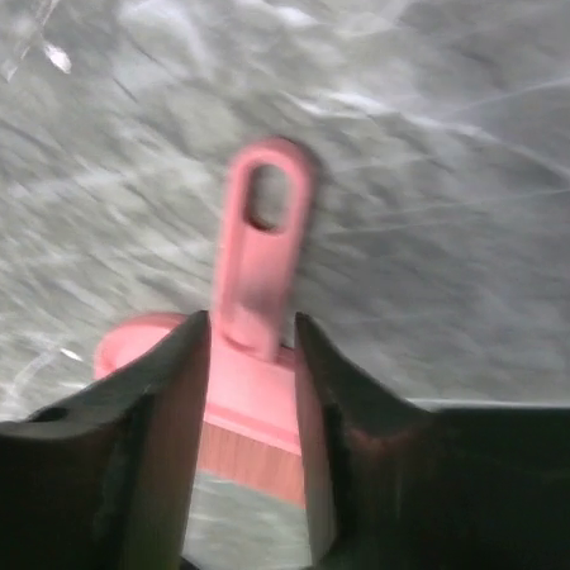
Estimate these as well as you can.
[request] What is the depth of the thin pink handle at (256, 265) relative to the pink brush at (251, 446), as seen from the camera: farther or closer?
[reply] closer
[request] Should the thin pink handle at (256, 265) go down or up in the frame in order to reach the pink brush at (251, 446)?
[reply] down
